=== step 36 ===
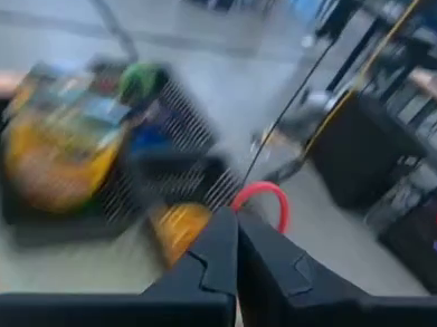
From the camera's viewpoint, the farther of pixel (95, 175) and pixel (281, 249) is pixel (95, 175).
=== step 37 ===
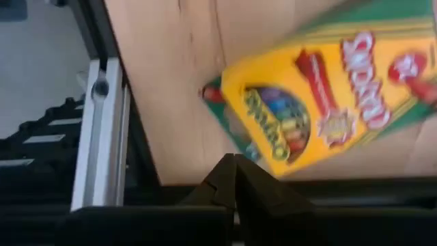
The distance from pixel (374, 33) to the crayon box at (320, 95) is four centimetres.
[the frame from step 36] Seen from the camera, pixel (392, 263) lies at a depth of two hundred twenty-one centimetres.
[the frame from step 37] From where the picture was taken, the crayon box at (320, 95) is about twelve centimetres away.
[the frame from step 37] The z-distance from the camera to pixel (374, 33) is ten centimetres.
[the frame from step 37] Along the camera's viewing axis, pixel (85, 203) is twelve centimetres out.
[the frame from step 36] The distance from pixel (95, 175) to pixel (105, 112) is six centimetres.
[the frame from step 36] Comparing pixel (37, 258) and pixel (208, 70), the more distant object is pixel (208, 70).
